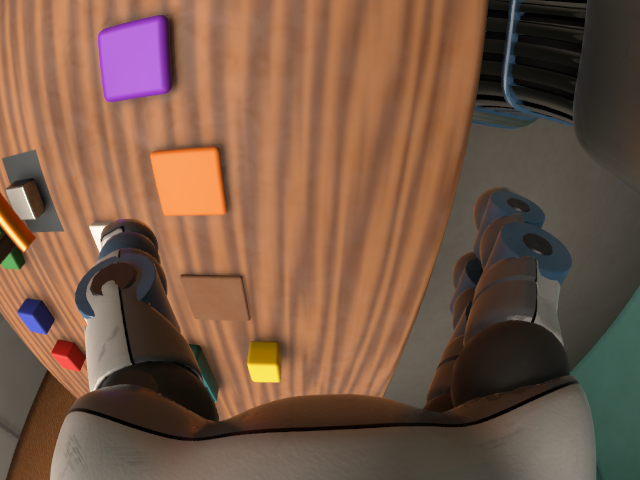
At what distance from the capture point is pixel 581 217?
4.091ft

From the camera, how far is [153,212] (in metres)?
0.335

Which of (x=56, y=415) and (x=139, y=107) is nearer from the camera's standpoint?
(x=139, y=107)

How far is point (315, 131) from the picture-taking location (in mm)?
293

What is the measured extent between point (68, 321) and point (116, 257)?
23.66 inches

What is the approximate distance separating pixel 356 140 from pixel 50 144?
0.372 m

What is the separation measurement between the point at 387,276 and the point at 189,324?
31.7cm

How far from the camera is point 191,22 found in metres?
0.219

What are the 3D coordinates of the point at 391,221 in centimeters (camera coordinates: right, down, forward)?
(8.5, -2.2, 35.9)

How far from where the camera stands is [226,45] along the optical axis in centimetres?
23.7

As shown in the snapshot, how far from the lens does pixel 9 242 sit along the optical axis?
0.304 meters

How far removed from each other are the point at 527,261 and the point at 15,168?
0.532 meters

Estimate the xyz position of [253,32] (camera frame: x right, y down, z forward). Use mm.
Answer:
(-60, -188, 232)

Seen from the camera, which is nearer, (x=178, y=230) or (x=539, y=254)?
(x=539, y=254)

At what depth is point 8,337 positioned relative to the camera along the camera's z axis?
1.162 metres

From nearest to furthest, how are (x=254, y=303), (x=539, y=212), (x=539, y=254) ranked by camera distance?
1. (x=539, y=254)
2. (x=539, y=212)
3. (x=254, y=303)

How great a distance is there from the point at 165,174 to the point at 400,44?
0.271 metres

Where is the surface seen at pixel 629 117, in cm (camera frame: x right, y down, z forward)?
(36.4, -14.4, 21.1)

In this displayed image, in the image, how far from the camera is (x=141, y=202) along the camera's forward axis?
32.6 centimetres

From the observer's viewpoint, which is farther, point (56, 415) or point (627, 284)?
point (627, 284)

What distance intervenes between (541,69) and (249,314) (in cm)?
64.8

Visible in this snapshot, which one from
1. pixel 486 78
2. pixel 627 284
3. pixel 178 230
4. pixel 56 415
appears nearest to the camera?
pixel 178 230

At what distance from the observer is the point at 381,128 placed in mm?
293
